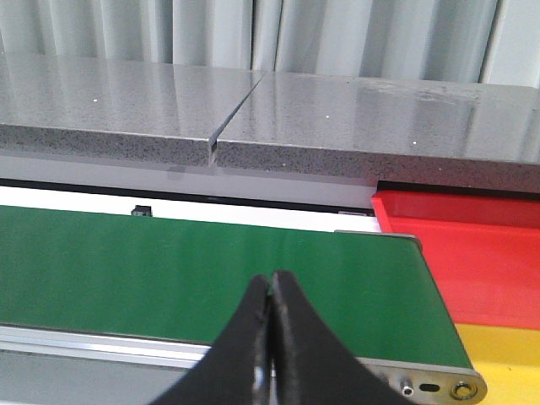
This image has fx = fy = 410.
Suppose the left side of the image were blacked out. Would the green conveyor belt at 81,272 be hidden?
yes
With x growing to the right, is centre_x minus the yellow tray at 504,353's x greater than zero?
no
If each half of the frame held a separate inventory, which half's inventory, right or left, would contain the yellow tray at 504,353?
right
